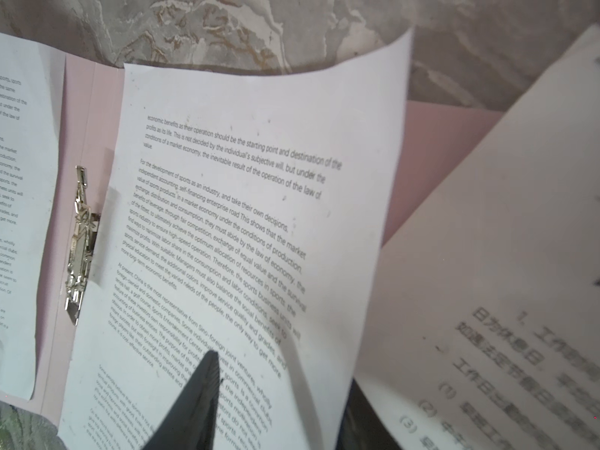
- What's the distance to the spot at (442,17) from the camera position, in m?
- 0.098 meters.
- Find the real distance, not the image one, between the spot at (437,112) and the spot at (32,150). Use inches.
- Just about 11.1 inches.
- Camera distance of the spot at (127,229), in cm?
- Around 15.6 centimeters.
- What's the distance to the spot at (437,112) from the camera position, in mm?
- About 99 millimeters.
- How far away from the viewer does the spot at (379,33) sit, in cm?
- 10.5 centimeters, roughly.
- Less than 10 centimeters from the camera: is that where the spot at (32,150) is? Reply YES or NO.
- NO.
